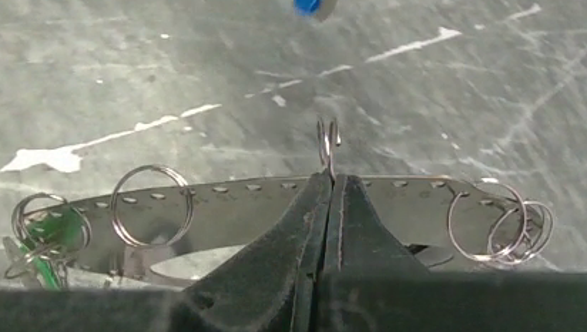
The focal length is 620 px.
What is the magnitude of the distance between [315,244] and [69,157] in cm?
24.3

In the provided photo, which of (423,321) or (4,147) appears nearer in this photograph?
(423,321)

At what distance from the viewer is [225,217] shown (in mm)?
177

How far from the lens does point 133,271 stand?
0.659ft

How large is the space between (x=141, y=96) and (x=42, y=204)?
0.077 meters

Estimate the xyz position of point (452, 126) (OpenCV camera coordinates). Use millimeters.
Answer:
(112, -28, 427)

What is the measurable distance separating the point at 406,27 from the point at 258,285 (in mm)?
390

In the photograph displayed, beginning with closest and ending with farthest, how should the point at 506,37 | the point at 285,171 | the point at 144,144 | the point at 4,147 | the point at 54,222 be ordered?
the point at 54,222 < the point at 4,147 < the point at 144,144 < the point at 285,171 < the point at 506,37

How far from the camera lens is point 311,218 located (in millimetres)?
118

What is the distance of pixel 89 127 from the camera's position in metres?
0.327

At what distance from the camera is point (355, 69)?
0.412 m

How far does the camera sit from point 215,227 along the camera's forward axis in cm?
18.0

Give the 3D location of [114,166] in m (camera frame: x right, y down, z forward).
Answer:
(-0.089, -0.001, 0.325)

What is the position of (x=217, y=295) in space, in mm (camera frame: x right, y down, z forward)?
(-10, 17, 83)

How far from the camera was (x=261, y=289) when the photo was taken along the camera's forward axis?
0.280ft

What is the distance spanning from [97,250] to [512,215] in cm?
12.5

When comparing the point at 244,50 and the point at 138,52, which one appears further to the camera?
the point at 244,50

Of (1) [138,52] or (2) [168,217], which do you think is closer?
(2) [168,217]

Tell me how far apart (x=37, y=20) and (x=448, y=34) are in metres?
0.283

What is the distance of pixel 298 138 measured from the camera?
37.4 cm

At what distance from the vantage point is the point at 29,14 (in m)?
0.337

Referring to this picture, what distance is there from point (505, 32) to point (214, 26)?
0.251 meters

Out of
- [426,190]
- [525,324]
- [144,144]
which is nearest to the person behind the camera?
[525,324]
